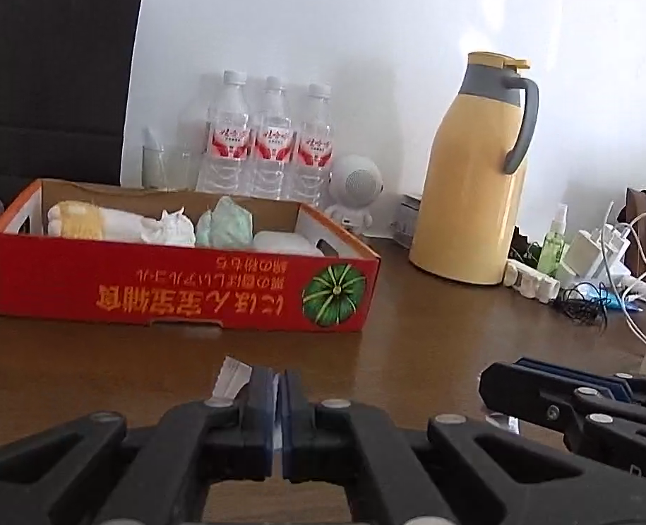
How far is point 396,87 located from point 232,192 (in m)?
0.323

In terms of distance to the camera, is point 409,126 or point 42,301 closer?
point 42,301

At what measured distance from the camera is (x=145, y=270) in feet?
1.297

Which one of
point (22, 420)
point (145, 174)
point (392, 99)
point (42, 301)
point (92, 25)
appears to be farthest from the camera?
point (392, 99)

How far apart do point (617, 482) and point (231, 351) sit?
0.358 metres

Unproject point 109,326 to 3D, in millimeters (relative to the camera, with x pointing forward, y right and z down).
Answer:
(400, -172, 52)

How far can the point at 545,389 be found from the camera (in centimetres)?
18.0

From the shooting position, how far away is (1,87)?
0.536 meters

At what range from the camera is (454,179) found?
68.9cm

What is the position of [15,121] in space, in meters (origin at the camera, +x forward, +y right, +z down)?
(0.554, -0.376, -0.173)

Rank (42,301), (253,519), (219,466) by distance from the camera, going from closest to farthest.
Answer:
1. (219,466)
2. (253,519)
3. (42,301)

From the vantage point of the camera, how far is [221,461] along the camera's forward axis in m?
0.093

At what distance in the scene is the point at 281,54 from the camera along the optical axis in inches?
29.40

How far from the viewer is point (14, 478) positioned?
7.1 centimetres

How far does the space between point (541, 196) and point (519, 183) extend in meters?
0.350

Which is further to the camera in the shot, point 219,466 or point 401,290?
point 401,290

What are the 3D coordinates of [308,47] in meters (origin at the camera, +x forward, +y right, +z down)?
(0.757, -0.018, -0.326)

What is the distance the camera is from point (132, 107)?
701 millimetres

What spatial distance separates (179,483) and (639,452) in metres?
0.110

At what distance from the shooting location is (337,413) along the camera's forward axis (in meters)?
0.103

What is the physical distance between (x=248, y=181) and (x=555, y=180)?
63.5 centimetres

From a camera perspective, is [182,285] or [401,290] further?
[401,290]
